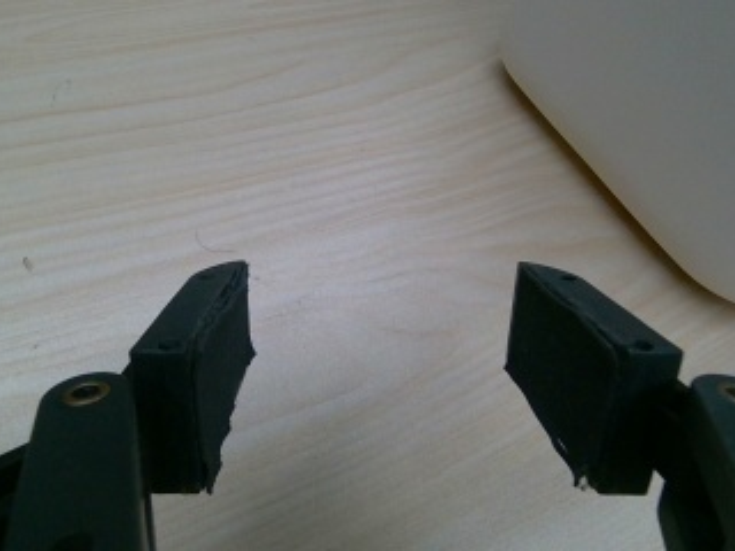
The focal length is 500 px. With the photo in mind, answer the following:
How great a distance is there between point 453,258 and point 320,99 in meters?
0.090

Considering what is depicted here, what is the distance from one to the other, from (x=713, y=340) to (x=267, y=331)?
0.485 ft

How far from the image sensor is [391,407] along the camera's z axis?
14.1 centimetres

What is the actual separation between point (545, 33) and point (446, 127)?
50 millimetres

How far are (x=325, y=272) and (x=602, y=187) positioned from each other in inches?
4.80

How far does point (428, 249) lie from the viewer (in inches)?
6.86

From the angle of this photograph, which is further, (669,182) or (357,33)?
(357,33)

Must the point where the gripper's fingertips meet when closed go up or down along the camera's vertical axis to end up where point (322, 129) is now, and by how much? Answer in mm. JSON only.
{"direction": "up", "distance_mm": 66}

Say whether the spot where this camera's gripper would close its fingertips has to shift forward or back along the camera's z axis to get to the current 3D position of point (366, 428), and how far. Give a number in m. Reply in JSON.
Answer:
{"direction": "forward", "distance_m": 0.023}

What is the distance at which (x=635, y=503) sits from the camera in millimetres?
137

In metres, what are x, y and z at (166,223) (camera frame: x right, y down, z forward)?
(-0.067, -0.017, 0.162)

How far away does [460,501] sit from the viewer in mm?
131

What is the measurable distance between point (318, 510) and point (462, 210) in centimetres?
11.4

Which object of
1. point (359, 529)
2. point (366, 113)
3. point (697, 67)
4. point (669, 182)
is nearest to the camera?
point (359, 529)

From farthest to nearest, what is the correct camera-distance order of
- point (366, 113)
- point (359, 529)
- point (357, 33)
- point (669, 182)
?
1. point (357, 33)
2. point (366, 113)
3. point (669, 182)
4. point (359, 529)

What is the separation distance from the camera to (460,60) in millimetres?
238

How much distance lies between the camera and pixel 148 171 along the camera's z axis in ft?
0.568

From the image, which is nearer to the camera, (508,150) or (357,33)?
(508,150)

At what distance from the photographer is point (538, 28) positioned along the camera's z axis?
0.649 ft

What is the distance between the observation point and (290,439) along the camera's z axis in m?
0.132

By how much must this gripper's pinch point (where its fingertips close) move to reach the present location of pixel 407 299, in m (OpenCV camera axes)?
(0.010, 0.000, 0.048)

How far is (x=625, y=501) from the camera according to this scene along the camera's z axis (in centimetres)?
13.8

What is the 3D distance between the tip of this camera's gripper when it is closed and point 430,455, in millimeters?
49

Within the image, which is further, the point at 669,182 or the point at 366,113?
the point at 366,113

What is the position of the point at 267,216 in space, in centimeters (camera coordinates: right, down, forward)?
(-3.5, -2.0, 17.1)

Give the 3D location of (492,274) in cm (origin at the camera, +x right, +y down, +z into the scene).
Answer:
(4.2, 0.0, 17.3)

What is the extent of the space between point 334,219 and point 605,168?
0.339 feet
